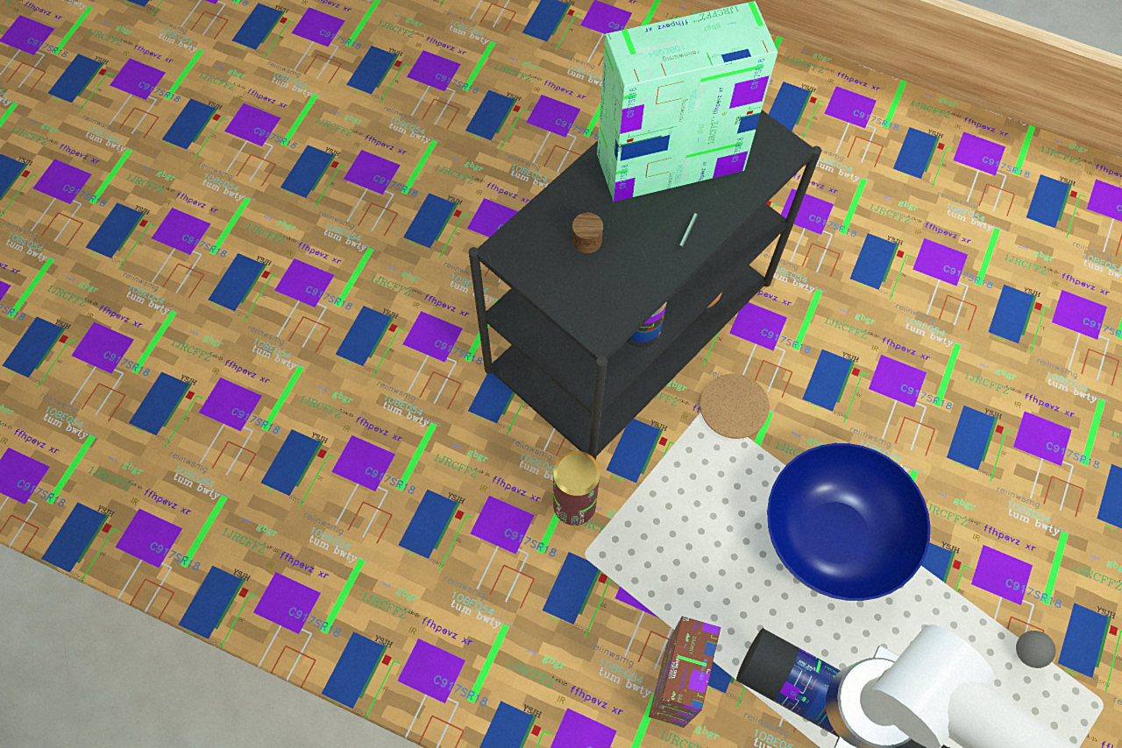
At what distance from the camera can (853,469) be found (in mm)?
1391

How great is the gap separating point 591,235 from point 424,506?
1.435 ft

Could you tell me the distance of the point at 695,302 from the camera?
1.327 metres

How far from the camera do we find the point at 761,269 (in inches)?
60.19

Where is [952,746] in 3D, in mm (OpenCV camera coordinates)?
(447, 426, 1287)

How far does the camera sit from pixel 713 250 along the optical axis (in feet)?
3.879

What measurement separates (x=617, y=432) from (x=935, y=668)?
0.597 metres

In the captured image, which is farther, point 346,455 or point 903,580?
point 346,455

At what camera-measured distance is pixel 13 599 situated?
2.208 m

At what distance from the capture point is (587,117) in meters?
1.624

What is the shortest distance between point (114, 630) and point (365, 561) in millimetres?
1069

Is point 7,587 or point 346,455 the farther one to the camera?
point 7,587

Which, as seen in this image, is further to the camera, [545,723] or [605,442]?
[605,442]

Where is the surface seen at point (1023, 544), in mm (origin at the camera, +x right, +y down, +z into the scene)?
(567, 209, 1381)

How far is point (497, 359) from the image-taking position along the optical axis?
1.461m

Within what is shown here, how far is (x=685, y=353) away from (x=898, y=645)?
1.451 ft

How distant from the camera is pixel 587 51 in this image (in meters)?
1.671
